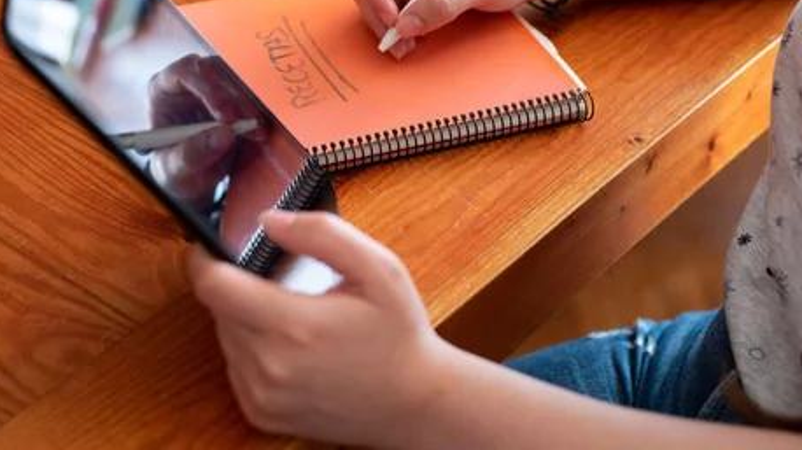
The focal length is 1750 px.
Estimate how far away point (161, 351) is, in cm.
82.5
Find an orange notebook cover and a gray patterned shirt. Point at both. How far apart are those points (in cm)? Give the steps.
Orange notebook cover: at (382, 88), depth ≈ 94.1 cm
Gray patterned shirt: at (797, 219), depth ≈ 86.8 cm
Offset across the image ≈ 21.4 cm
Depth offset = 94.1 - 86.8 = 7.3 cm
Total distance = √(offset across the image² + depth offset²) = √(21.4² + 7.3²) = 22.6 cm
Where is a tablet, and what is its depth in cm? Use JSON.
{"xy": [151, 83], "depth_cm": 77.9}
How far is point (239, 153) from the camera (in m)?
0.82
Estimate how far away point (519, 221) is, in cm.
87.7
